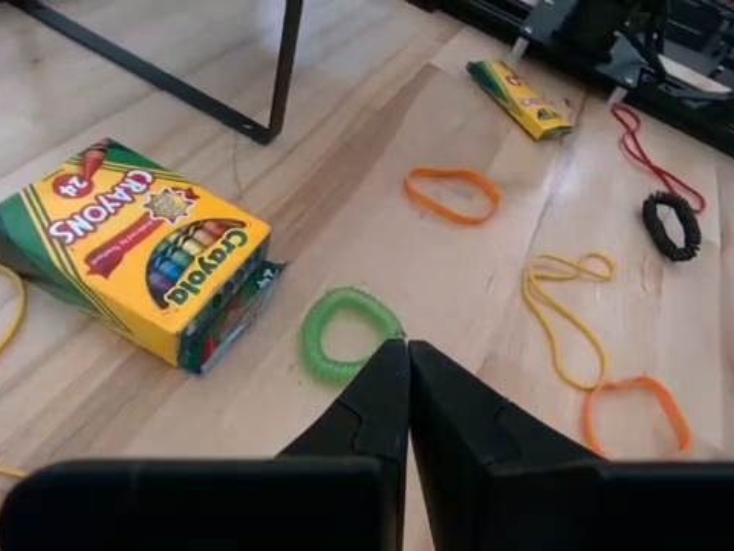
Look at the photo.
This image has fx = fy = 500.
Operator: Which one's nearer, point <503, 130> or the yellow crayon box at <132, 244>?
Robot: yellow crayon box at <132, 244>
Operator: Point <704, 332> further away than point <546, 386>? (Y/N)
Robot: Y
Operator: camera to point <280, 219> distance pls
Report lengths in cm. Number only.
Robot: 27.6
Operator: Say how far the yellow crayon box at <132, 244> is from point <280, 219>. Report lengths in cm. Number only.
Robot: 8.7
Operator: Tell me how far into the scene point <305, 346> sits, measured from the camera. Report lengths in cm. Number only.
Robot: 22.7
